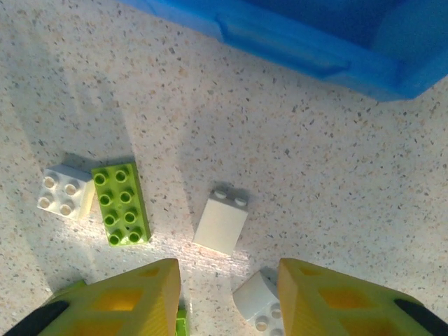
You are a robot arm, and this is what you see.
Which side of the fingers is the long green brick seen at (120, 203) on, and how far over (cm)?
Left: 8.1 centimeters.

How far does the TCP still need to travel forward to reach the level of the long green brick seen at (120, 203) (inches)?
4.2 inches.

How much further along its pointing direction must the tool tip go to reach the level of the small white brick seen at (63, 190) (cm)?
10.2 centimeters.

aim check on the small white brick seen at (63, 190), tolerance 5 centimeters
No.

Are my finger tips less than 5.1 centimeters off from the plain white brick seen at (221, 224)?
No.

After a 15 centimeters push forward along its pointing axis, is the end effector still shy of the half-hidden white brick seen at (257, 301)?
No.

